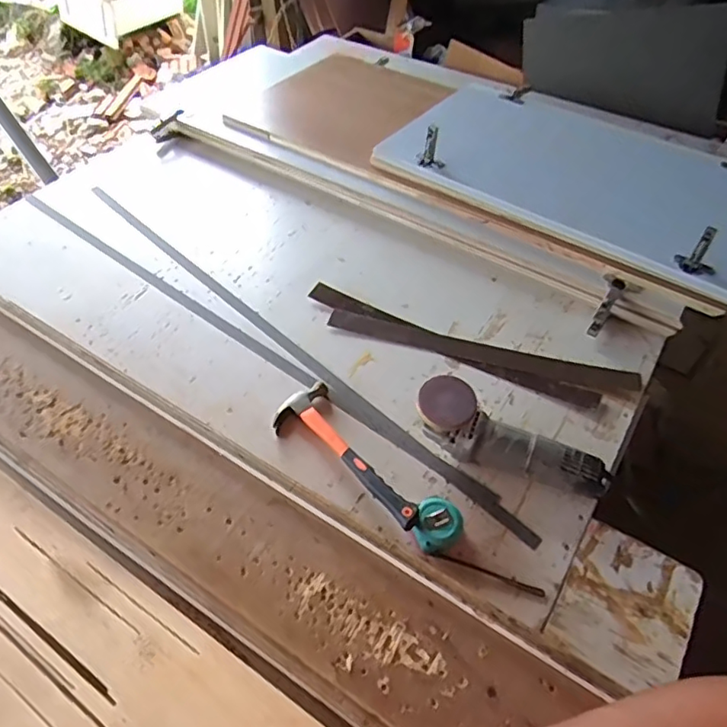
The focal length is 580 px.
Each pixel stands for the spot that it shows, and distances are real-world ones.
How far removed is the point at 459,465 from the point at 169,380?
0.466m

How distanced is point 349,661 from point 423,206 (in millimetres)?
837

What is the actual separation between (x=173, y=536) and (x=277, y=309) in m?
0.451

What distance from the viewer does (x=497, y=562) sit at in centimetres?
72.6

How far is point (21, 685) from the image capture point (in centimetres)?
61.5

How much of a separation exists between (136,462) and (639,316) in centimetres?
83.4

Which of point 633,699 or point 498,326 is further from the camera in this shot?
point 498,326

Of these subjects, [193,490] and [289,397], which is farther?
[289,397]

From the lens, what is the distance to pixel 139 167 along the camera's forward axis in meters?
1.418

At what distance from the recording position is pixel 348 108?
1.614 metres

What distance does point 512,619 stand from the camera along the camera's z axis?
650 mm

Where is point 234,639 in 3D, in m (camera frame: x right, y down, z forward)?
(-0.145, 0.311, 0.652)

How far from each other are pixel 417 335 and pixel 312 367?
0.186 metres

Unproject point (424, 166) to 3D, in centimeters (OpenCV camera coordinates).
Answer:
(12.3, -39.9, 117.2)

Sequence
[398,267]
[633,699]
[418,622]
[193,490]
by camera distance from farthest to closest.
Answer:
[398,267] → [193,490] → [418,622] → [633,699]

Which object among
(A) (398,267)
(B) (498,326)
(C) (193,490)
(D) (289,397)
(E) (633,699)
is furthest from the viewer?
(A) (398,267)

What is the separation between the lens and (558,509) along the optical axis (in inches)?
30.72

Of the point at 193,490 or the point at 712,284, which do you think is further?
the point at 712,284

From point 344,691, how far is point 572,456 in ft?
1.321

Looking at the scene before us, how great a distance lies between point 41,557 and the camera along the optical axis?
0.709 m

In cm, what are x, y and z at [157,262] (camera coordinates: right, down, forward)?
(-39.3, -19.3, 110.4)

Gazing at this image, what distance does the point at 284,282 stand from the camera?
3.538ft

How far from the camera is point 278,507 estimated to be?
75.2 cm
